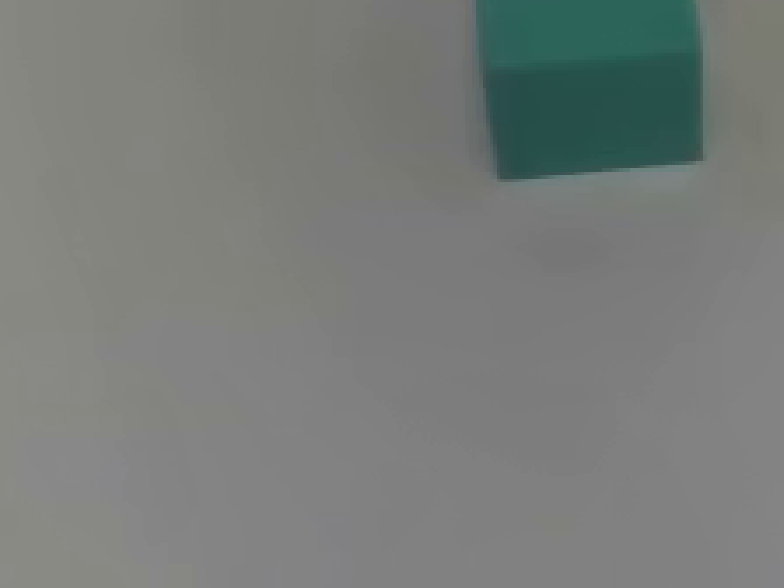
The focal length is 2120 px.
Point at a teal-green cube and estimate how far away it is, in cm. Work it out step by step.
Position in the image: (589, 33)
Edge pixels: (476, 38), (699, 19)
Apparent span = √((699 − 476)² + (38 − 19)²) = 224 px
True span ≈ 4.0 cm
Distance = focal length × true span ÷ apparent span = 2120 × 4.0 ÷ 224 = 37.9 cm
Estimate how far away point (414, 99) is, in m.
0.421
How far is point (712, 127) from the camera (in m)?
0.412
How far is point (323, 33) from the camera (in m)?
0.432
